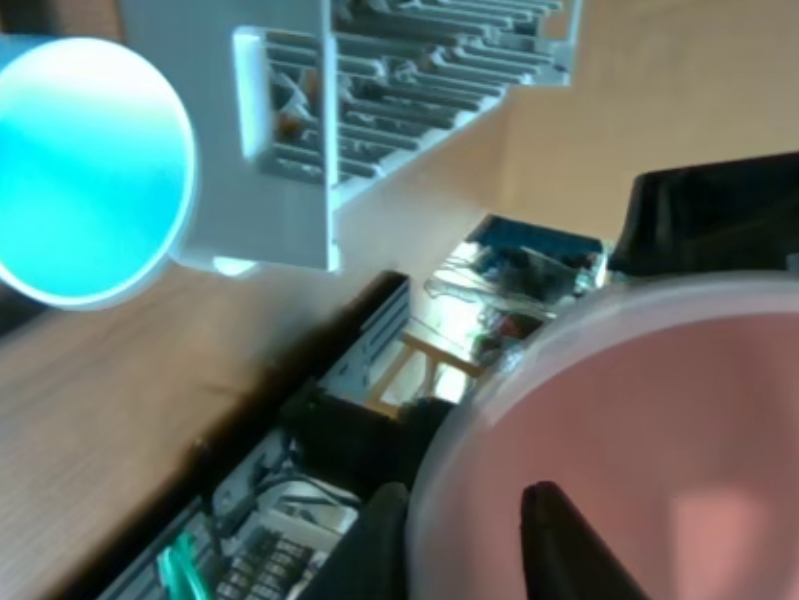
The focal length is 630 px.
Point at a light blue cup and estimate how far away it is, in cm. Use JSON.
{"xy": [23, 140], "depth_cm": 21.7}
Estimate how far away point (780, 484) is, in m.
0.111
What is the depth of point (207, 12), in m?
0.255
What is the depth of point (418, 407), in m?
0.429
